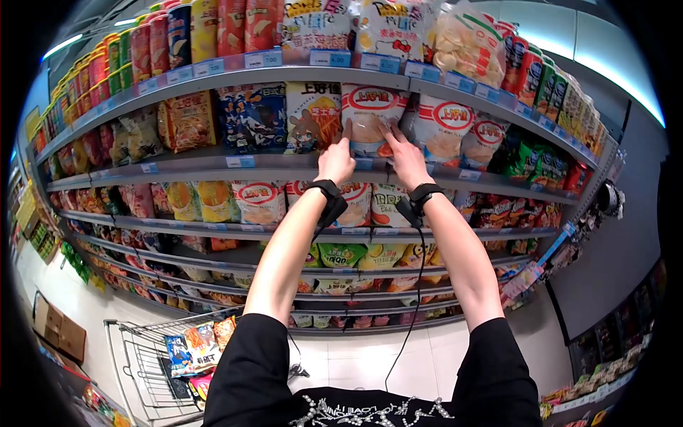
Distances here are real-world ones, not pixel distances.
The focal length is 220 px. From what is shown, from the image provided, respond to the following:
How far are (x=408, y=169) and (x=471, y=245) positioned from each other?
199mm

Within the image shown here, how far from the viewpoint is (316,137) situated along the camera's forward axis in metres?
0.524

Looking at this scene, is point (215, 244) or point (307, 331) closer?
point (215, 244)

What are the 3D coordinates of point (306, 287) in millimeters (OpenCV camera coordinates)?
(-166, 356, 979)

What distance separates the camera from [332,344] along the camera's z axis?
133.6cm

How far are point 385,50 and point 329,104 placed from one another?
0.681 feet

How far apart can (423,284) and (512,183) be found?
797mm

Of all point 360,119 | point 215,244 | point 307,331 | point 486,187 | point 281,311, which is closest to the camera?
point 281,311

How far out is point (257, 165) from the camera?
1.696 ft

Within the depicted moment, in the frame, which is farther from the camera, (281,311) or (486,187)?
(486,187)

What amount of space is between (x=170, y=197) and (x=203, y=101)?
32.1 cm

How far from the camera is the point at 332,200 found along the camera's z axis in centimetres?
41.2

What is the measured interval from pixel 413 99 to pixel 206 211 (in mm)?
706

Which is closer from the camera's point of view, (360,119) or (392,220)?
(360,119)

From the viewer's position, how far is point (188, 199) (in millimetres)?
589

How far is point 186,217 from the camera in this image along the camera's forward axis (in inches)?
24.23

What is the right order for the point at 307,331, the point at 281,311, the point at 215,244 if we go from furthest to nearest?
the point at 307,331 > the point at 215,244 > the point at 281,311

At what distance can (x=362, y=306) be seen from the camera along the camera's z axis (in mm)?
1195

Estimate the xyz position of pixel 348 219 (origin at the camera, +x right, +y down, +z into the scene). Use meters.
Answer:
(0.020, 0.024, 0.639)

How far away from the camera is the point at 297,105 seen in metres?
0.496

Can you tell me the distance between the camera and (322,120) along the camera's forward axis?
20.07 inches

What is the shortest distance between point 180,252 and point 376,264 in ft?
2.981

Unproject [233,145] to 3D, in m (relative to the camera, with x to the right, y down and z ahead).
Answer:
(-0.323, -0.196, 0.573)
